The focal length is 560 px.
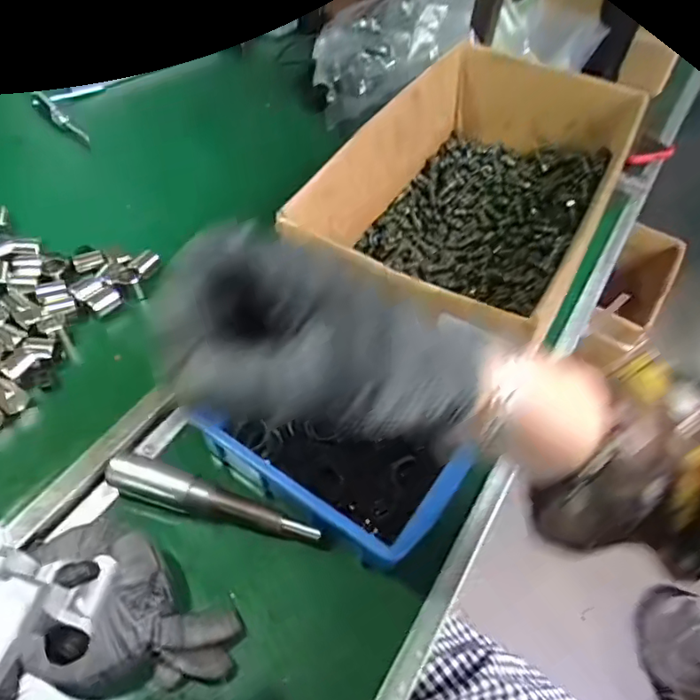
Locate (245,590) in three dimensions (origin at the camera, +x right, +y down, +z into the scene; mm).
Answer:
(-76, 176, 412)

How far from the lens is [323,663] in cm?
38.4

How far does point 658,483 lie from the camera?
0.856 feet

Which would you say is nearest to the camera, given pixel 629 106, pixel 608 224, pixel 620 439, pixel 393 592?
pixel 620 439

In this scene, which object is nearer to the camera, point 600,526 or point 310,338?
point 310,338

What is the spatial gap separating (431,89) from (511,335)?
0.372m

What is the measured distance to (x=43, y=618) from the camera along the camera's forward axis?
244 mm

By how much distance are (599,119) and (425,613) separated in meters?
0.564

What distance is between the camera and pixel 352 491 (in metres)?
0.426

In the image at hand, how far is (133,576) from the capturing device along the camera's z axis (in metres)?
0.378

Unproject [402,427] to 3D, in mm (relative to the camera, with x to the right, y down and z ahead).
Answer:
(21, 31, 223)

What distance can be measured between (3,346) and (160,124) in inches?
18.38

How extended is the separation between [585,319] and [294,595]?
1.421ft

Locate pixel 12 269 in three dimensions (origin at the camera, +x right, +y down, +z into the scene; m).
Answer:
(-0.342, -0.081, 0.571)

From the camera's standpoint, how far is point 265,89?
85.5cm

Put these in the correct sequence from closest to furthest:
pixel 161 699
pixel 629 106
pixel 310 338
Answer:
pixel 310 338 < pixel 161 699 < pixel 629 106

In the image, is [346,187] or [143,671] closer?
[143,671]

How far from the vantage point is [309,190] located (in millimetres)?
462

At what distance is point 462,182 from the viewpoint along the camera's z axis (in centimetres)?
68.7

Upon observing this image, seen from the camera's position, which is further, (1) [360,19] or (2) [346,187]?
(1) [360,19]

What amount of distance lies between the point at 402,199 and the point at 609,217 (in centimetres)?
26.8

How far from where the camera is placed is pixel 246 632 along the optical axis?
392 millimetres

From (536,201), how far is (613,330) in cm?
45.1
